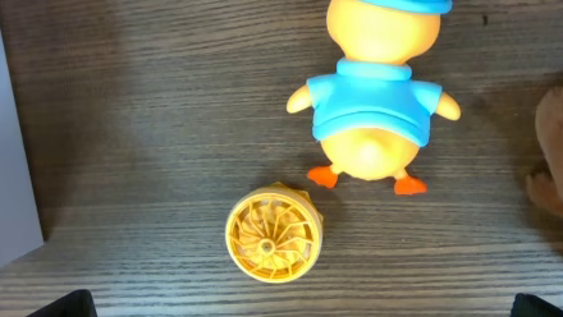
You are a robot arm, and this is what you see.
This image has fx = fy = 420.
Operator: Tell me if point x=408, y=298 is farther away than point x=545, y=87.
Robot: yes
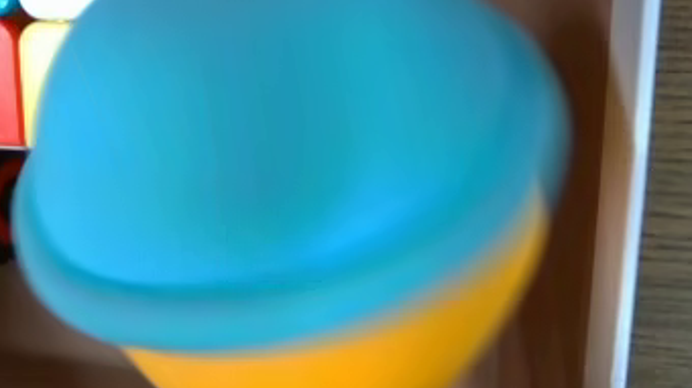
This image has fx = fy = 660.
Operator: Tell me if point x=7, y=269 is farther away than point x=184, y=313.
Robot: yes
